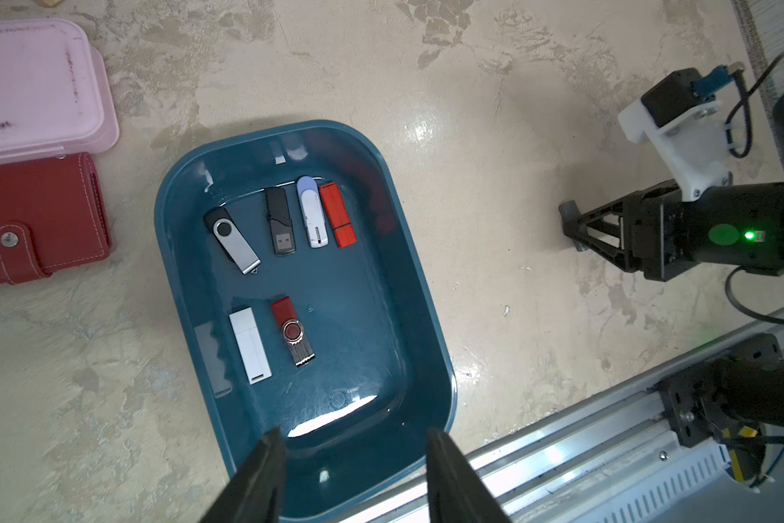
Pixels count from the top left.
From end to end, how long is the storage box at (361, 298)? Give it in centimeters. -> 24.4 centimeters or so.
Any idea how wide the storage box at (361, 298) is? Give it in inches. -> 6.5 inches, roughly.
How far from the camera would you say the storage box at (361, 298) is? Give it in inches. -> I'd say 11.2 inches.
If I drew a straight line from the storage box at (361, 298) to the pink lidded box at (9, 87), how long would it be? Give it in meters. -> Roughly 0.291 meters in a straight line.
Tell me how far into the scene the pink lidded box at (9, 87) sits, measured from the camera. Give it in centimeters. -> Looks like 21.5 centimeters.
